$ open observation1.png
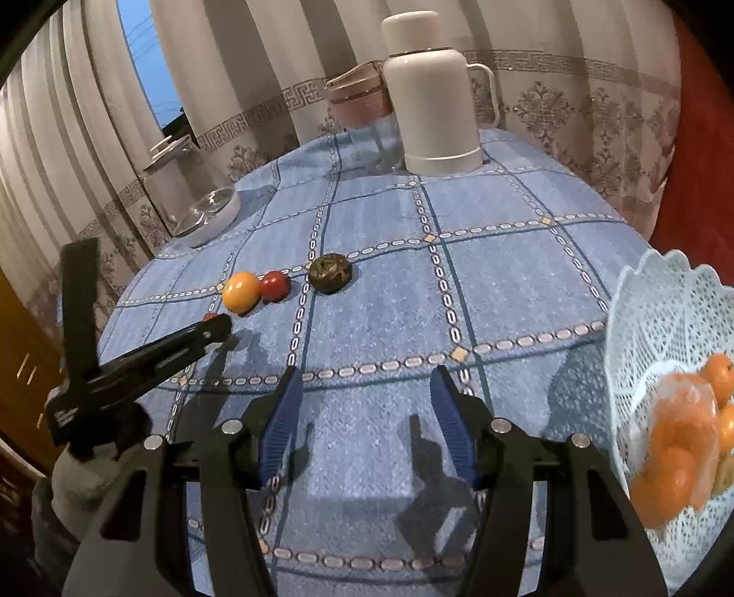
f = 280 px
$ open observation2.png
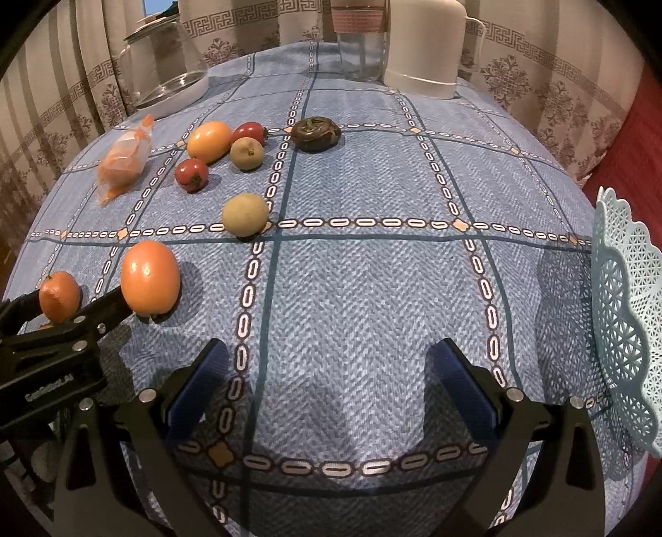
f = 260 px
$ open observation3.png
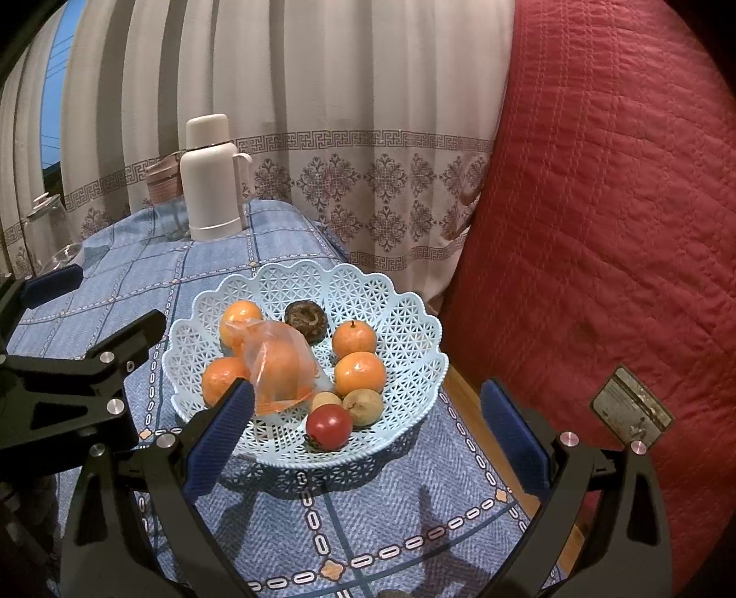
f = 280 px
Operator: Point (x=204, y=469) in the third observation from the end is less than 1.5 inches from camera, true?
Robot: No
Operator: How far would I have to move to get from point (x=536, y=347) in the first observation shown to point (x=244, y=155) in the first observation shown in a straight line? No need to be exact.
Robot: 26 inches
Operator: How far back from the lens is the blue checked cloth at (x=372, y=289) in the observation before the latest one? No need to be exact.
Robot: 5 inches
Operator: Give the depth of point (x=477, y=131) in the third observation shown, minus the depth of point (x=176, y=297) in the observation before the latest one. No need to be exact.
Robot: 28 inches
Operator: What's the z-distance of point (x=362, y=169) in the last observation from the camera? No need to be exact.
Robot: 31 inches
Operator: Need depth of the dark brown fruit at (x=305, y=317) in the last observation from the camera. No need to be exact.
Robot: 10 inches
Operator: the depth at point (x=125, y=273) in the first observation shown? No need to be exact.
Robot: 28 inches
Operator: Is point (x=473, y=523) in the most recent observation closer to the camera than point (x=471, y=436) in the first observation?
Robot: No
